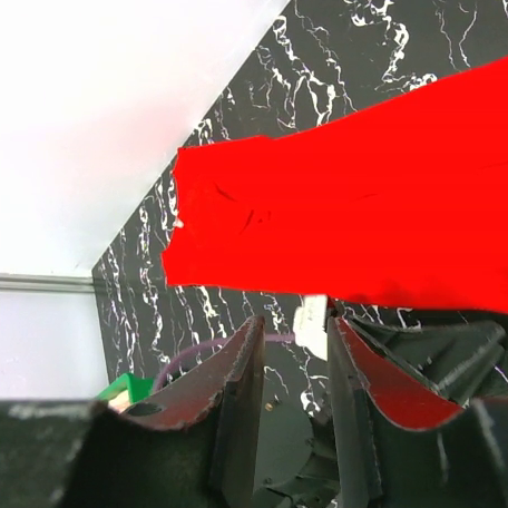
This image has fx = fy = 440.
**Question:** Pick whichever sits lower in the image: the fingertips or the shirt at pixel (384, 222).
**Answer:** The fingertips.

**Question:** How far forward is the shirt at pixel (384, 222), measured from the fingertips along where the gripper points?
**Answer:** ~26.3 cm.

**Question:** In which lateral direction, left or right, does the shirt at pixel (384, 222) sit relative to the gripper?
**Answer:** Right.

